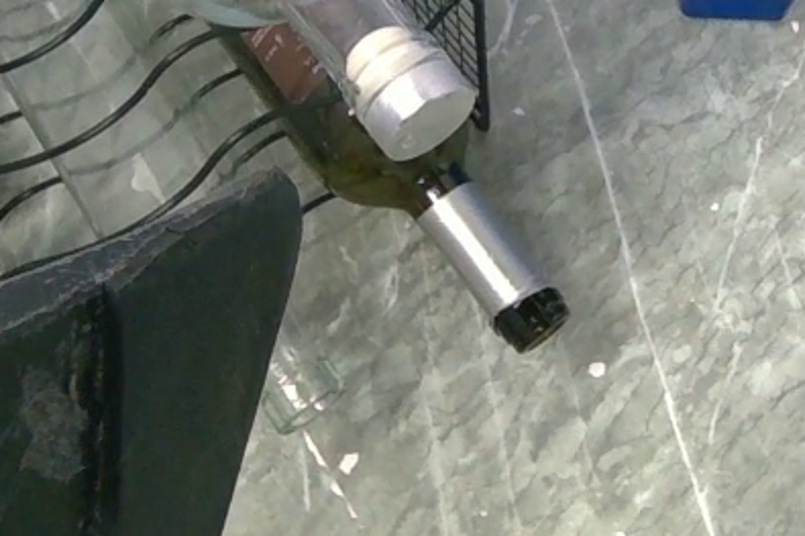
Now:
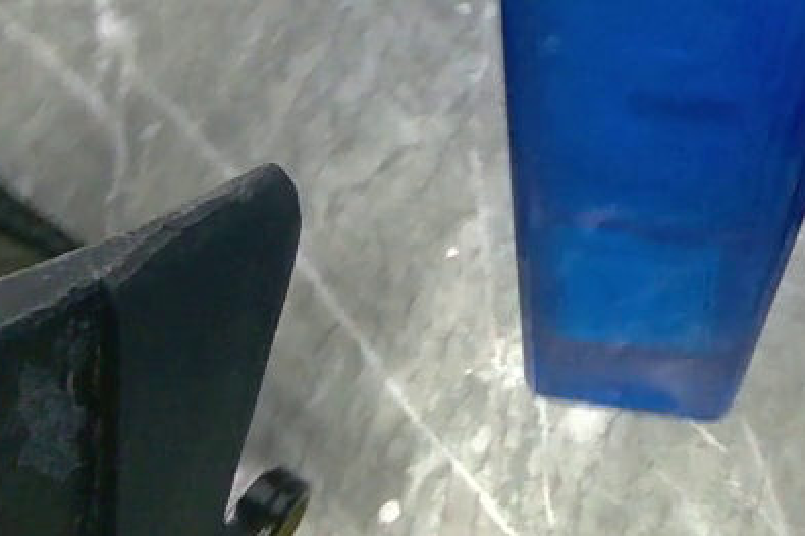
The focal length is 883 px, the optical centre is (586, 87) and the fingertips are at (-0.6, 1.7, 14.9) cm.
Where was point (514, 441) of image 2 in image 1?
[706, 367]
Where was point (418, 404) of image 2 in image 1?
[647, 304]
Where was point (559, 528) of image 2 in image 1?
[714, 448]
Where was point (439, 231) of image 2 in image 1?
[710, 187]
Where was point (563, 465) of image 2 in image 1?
[735, 404]
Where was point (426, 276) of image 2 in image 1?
[688, 215]
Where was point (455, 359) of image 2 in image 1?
[686, 287]
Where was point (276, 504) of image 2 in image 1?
[547, 313]
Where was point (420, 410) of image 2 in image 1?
[646, 310]
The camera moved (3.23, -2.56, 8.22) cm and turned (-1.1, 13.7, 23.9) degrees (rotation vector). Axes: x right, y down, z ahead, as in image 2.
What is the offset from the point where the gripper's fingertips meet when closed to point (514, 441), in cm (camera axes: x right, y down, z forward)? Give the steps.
In image 1: (706, 367)
Lens distortion: small
Corrected for the turn = (706, 367) rotated by (1.1, -13.7, -23.9) degrees = (597, 316)
Disparity in y = 316 - 441 = -125 px
Pixels from centre = 316 - 87 = 229 px
Depth = (focal length * move down - pixels from centre * move ahead) / disparity = (883 * (-2.56) - 229 * 8.22) / (-125) = (-2260.48 - 1882.38) / (-125) = -4142.86 / (-125) = 33.1 cm
Right of the camera = (x - centre x) * depth / focal length = (514 - 586) * 33.1 / 883 = -2.7 cm
Down from the camera = (y - centre y) * depth / focal length = (441 - 87) * 33.1 / 883 = 13.3 cm
Offset = (right, down, depth) - fingertips = (-2.7, 13.3, 33.1) - (-0.6, 1.7, 14.9) = (-2.1, 11.6, 18.2) cm
Between the fingers? no
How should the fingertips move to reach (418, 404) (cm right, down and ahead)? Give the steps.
In image 1: (647, 304)
Lens distortion: small
Corrected for the turn = (647, 304) rotated by (1.1, -13.7, -23.9) degrees = (520, 287)
Disparity in y = 287 - 404 = -117 px
Pixels from centre = 287 - 87 = 200 px
Depth = (focal length * move down - pixels from centre * move ahead) / disparity = (883 * (-2.56) - 200 * 8.22) / (-117) = (-2260.48 - 1644) / (-117) = -3904.48 / (-117) = 33.4 cm
Right of the camera = (x - centre x) * depth / focal length = (418 - 586) * 33.4 / 883 = -6.4 cm
Down from the camera = (y - centre y) * depth / focal length = (404 - 87) * 33.4 / 883 = 12.0 cm
Offset = (right, down, depth) - fingertips = (-6.4, 12.0, 33.4) - (-0.6, 1.7, 14.9) = (-5.8, 10.3, 18.5) cm
Between the fingers? no
